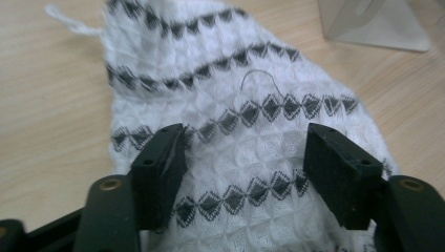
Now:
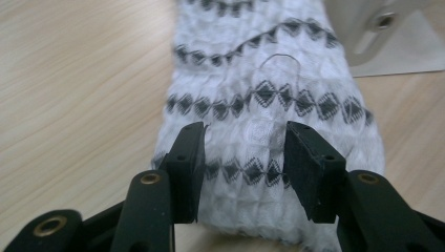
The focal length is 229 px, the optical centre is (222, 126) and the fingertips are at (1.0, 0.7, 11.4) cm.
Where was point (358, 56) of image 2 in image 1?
[357, 18]
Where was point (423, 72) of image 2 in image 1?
[407, 50]
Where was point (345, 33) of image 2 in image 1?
out of view
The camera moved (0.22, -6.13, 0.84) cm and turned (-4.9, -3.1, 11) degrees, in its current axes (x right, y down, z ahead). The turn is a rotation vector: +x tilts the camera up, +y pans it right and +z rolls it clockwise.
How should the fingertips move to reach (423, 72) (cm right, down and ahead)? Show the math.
Same point in image 1: (407, 50)
Lens distortion: small
Corrected for the turn = (407, 50) rotated by (4.9, 3.1, -11) degrees = (415, -15)
Parallax in y = -15 - 72 = -87 px
Pixels from centre = -15 - 126 = -141 px
Depth = (focal length * move down - pixels from centre * move ahead) / parallax = (229 * (-6.13) - (-141) * 0.84) / (-87) = (-1403.77 - (-118.44)) / (-87) = -1285.33 / (-87) = 14.8 cm
Right of the camera: about 13.2 cm
Down from the camera: about -3.5 cm
From the fingertips = (right, down, depth) - fingertips = (13.2, -3.5, 14.8) - (1.0, 0.7, 11.4) = (12.2, -4.2, 3.4) cm
Between the fingers? no
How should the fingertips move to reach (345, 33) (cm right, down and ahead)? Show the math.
Same point in image 1: out of view, so can't triangulate
Depth by eye: about 12.0 cm
Right of the camera = (x - centre x) * depth / focal length = (345 - 222) * 12.0 / 229 = 6.4 cm
Down from the camera = (y - centre y) * depth / focal length = (33 - 126) * 12.0 / 229 = -4.9 cm
From the fingertips = (right, down, depth) - fingertips = (6.4, -4.9, 12.0) - (1.0, 0.7, 11.4) = (5.4, -5.6, 0.6) cm
Between the fingers? no
